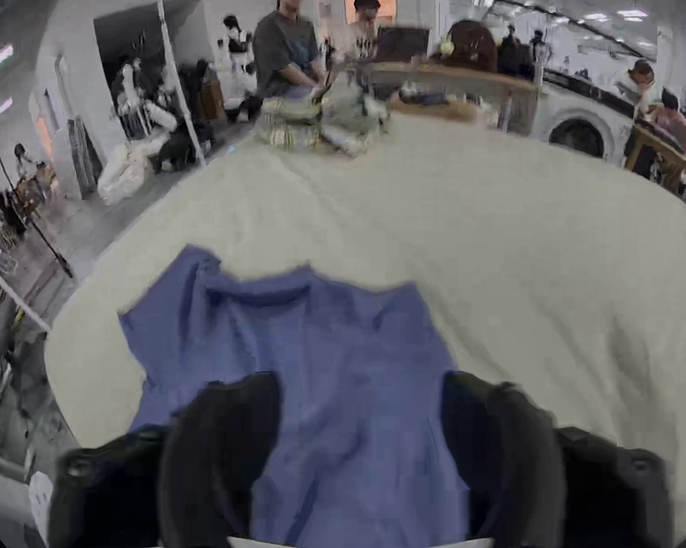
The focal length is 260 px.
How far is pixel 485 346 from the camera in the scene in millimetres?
235

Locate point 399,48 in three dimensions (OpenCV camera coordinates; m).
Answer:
(0.284, -1.193, 0.984)

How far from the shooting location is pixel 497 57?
721mm

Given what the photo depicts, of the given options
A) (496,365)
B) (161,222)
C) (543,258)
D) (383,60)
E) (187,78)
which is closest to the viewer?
(496,365)

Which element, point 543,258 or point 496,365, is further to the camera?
point 543,258

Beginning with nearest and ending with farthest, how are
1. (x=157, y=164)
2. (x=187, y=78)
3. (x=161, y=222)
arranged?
(x=161, y=222) → (x=157, y=164) → (x=187, y=78)

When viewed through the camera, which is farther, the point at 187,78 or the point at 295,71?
the point at 187,78

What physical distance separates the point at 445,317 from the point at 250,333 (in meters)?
0.211

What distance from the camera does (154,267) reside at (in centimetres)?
35.5

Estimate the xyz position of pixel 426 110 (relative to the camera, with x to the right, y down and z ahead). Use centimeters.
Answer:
(48.1, -95.0, 124.5)

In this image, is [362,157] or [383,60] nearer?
[362,157]

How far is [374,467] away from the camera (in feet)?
0.585

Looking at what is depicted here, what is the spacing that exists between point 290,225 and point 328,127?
1.039 feet

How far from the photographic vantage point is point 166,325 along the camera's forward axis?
0.920ft

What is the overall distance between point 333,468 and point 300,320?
0.505ft

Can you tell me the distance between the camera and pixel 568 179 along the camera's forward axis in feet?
1.450

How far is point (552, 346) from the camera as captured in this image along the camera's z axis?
0.716 ft

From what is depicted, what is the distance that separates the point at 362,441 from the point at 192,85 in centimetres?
469.0

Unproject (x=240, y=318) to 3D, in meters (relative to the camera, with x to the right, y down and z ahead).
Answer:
(-0.116, 0.051, 0.274)

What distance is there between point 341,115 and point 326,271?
43.9cm

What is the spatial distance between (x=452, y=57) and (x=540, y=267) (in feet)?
3.618

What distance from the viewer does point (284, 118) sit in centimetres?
60.4

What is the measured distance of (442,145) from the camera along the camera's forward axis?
0.556 m
